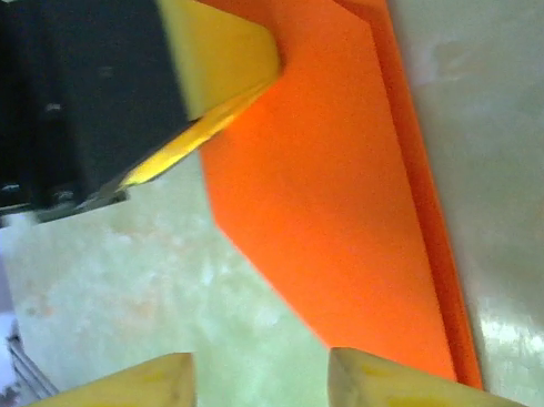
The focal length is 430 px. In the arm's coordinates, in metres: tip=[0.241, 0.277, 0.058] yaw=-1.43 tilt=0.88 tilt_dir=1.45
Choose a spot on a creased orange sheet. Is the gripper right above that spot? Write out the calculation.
Creased orange sheet: pixel (309, 185)
Going straight down, the gripper lands at: (392, 299)
Offset right in the image ≈ -0.032 m
Offset up in the image ≈ 0.030 m
Image right, in the arm's axes = (cos(yaw), sin(yaw)) = (cos(-1.43), sin(-1.43)) = (0.140, -0.990)
Image up, in the arm's axes = (-sin(yaw), cos(yaw)) = (0.990, 0.140)
Move = offset right · image right + offset up · image up = -0.032 · (0.140, -0.990) + 0.030 · (0.990, 0.140) = (0.025, 0.036) m
Target = tip + move = (0.241, 0.277) + (0.025, 0.036) = (0.266, 0.313) m
Distance to move = √(0.025² + 0.036²) = 0.044 m
Lined up (within 0.02 m)? 0.044 ≥ 0.02, so no
